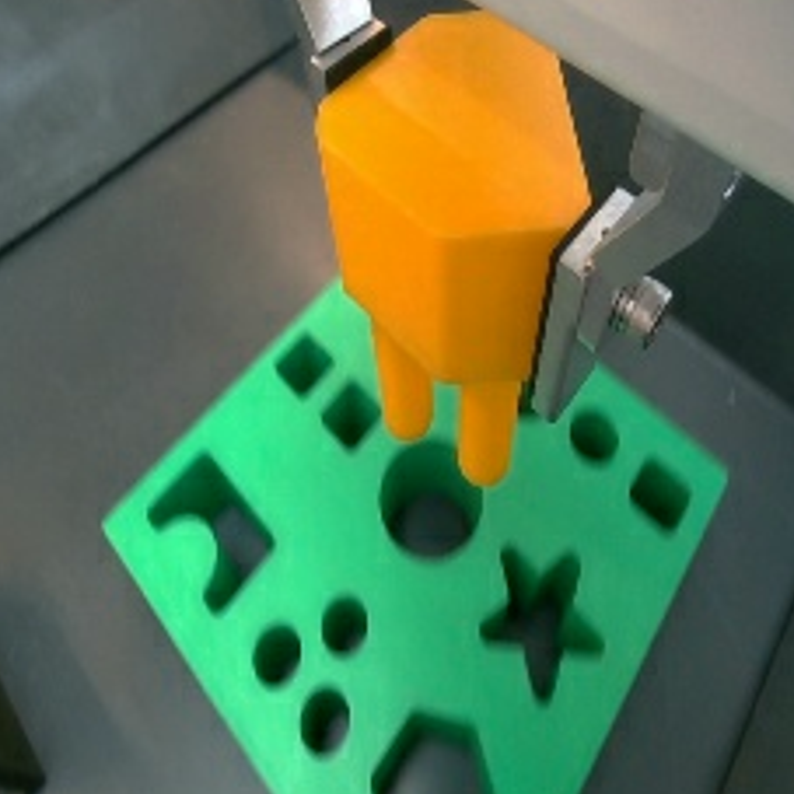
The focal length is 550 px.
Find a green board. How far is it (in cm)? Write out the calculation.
Location: (337, 592)
Opposite edges: (160, 465), (628, 687)
Span in pixels = sqrt((628 - 160)**2 + (687 - 465)**2) = 518 px
True span ~ 24.2 cm
Distance = focal length * true span / span in pixels = 550 * 24.2 / 518 = 25.7 cm
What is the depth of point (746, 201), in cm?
31.3
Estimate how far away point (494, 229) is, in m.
0.111
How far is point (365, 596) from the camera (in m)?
0.255
